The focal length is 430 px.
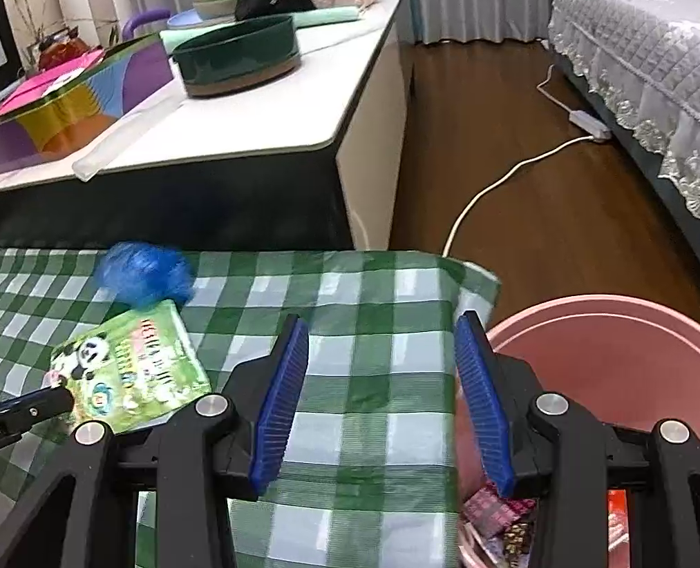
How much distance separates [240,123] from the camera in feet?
1.081

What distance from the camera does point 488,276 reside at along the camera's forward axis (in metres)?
0.337

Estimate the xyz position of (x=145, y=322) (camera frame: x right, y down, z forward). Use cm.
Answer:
(-16.1, 3.5, 30.7)

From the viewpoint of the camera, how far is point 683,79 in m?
0.485

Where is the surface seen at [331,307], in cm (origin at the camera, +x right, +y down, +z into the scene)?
(-1.3, 1.7, 30.6)

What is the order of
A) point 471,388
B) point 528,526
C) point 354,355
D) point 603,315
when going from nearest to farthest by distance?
point 471,388
point 354,355
point 603,315
point 528,526

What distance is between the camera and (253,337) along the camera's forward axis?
0.981ft

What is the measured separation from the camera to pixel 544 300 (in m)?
0.654

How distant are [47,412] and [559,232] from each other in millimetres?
834

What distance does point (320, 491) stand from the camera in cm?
21.1

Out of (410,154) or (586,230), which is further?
(410,154)

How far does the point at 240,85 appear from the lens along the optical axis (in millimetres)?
391

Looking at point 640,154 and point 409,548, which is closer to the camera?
point 409,548

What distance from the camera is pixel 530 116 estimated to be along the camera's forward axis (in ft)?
3.714

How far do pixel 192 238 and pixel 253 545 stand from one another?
262 mm

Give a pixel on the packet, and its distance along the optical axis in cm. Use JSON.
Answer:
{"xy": [133, 368], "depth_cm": 27.7}

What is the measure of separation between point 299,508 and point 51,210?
15.45 inches

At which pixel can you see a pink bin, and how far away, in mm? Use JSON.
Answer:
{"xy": [658, 392], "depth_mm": 296}

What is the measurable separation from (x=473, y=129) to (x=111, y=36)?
162.9cm
